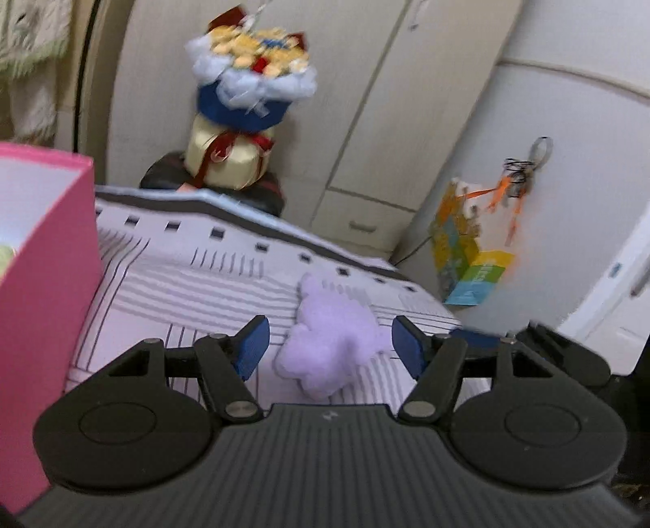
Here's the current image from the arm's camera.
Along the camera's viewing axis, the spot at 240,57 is 0.439 metres out.
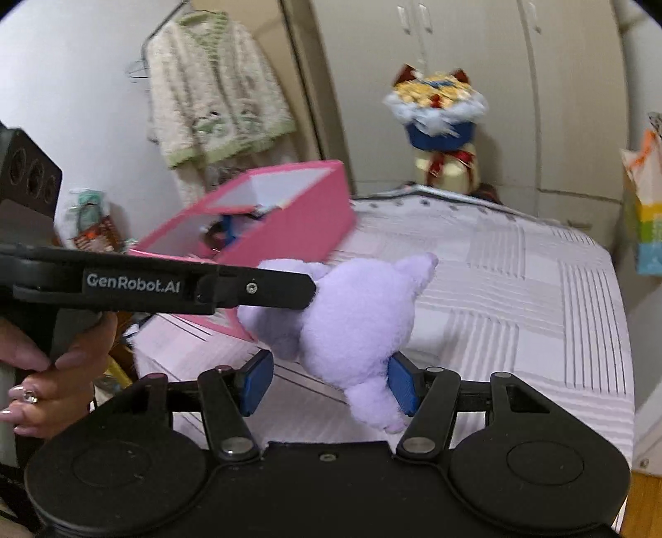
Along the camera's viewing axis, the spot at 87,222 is 1.094 metres out.
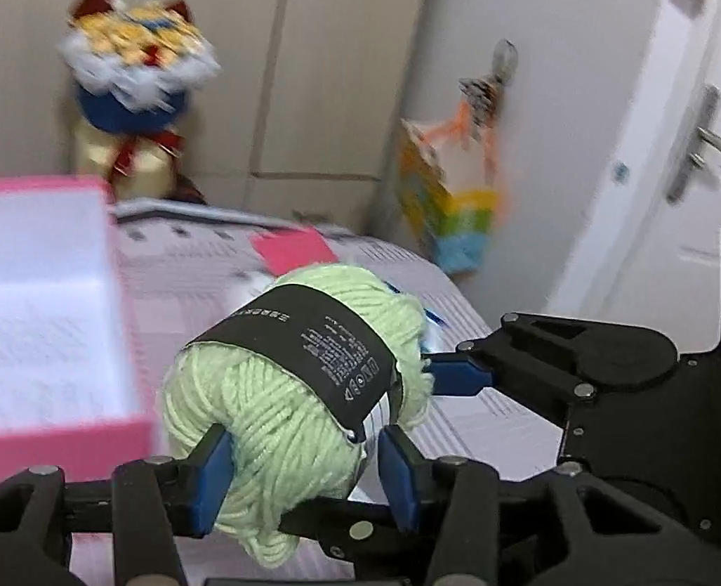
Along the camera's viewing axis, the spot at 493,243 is 0.995 metres out.
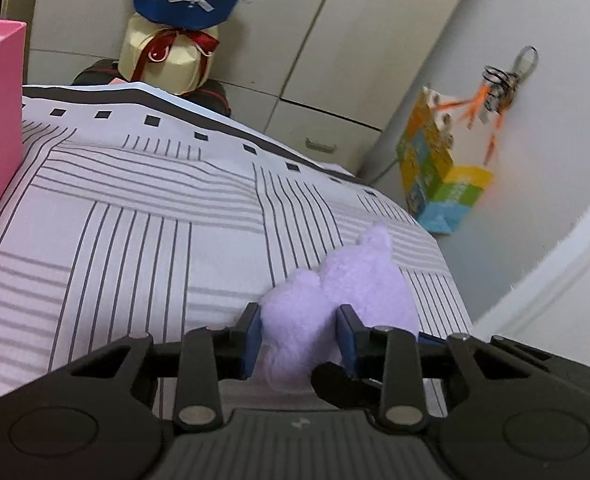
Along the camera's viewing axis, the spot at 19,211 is 0.182 metres out.
